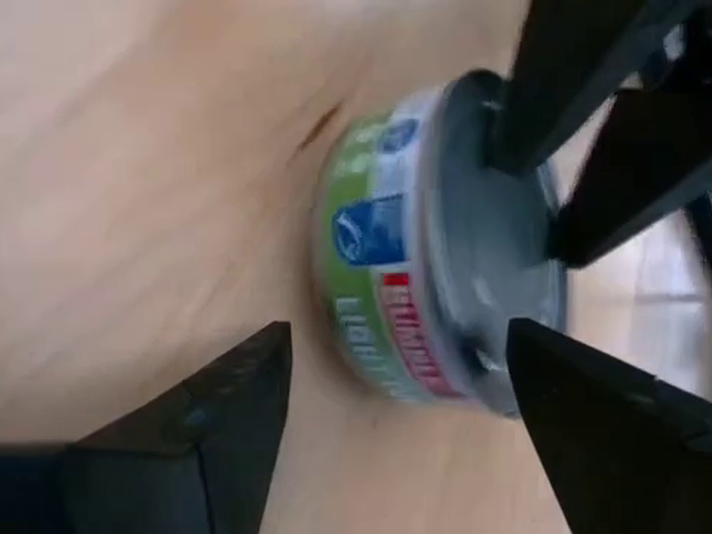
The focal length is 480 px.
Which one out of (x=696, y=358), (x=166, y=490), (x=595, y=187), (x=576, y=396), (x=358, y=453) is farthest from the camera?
(x=696, y=358)

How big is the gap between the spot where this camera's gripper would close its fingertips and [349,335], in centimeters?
1.2

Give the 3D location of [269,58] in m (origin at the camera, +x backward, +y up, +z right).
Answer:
(-0.119, 0.051, -0.021)

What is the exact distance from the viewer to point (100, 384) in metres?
0.085

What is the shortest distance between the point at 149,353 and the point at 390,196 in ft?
0.189

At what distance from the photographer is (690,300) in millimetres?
416

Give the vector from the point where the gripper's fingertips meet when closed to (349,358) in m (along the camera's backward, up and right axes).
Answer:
(-0.013, -0.005, -0.010)

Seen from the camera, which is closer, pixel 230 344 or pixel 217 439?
pixel 217 439

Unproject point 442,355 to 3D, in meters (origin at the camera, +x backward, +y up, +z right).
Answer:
(-0.102, -0.019, 0.018)

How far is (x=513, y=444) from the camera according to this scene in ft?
0.618

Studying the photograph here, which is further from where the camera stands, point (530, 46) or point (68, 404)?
point (530, 46)

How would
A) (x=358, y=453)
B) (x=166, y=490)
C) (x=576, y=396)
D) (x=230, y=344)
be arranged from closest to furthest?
(x=166, y=490), (x=576, y=396), (x=230, y=344), (x=358, y=453)

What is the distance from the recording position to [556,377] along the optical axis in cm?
8.3

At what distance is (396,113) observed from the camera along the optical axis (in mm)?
114

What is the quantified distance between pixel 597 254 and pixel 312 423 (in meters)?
0.097

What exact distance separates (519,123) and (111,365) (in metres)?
0.100

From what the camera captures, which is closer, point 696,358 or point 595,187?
point 595,187

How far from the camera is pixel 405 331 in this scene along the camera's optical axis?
10.4 centimetres

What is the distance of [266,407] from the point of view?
0.285 ft

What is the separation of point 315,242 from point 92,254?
50 millimetres

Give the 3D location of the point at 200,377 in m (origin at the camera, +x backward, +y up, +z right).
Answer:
(-0.077, -0.018, -0.025)

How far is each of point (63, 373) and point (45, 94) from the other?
0.159 ft

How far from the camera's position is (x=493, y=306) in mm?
114

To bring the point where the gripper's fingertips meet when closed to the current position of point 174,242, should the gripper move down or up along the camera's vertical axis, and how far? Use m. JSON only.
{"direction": "up", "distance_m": 0.023}

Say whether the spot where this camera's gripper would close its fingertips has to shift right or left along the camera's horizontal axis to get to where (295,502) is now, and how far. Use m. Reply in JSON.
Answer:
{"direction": "left", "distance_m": 0.023}

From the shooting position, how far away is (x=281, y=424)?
0.322ft

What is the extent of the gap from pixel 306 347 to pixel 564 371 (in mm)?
61
